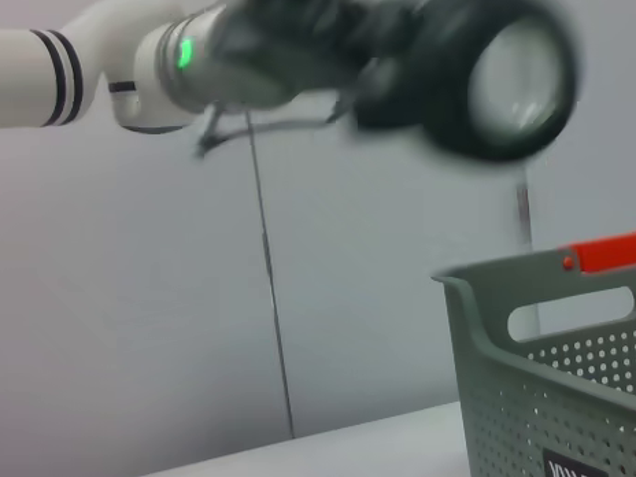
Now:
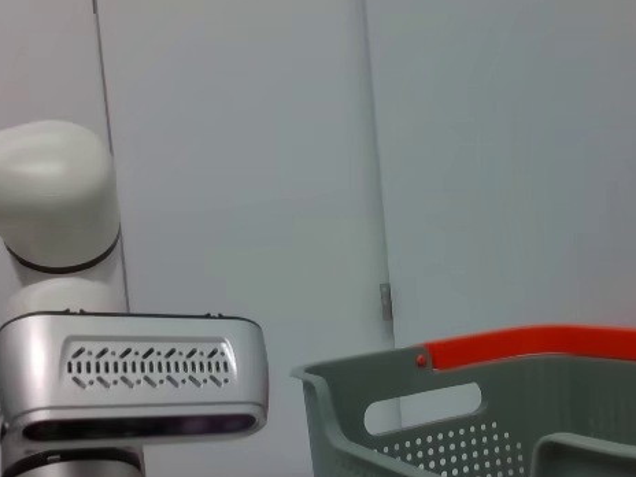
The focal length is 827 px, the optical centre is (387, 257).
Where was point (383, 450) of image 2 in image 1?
[529, 357]
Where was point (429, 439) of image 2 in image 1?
[577, 345]
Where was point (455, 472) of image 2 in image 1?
[605, 380]
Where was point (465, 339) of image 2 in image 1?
[616, 240]
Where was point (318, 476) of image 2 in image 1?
[462, 383]
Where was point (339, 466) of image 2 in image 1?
[486, 374]
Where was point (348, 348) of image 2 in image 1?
[484, 253]
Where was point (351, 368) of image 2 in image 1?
[494, 272]
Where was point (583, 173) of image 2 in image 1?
out of view
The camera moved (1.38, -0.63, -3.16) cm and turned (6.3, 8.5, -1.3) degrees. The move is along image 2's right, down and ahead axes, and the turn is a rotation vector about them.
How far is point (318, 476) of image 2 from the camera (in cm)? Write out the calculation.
In image 1: (462, 383)
Lens distortion: small
With the camera's turn undone = (462, 383) rotated by (-6.3, -8.5, 1.3) degrees = (335, 478)
Shift in x = 335 − 318 = 17 px
Pixels from centre = 335 − 387 = -52 px
Depth = (focal length × move right − pixels from centre × move ahead) / shift = (827 × 1.38 − (-52) × (-3.16)) / 17 = (1141.26 − 164.32) / 17 = 976.94 / 17 = 57.5 cm
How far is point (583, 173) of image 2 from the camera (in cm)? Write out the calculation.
In image 1: out of view, so can't triangulate
Estimated depth ≈ 71.5 cm
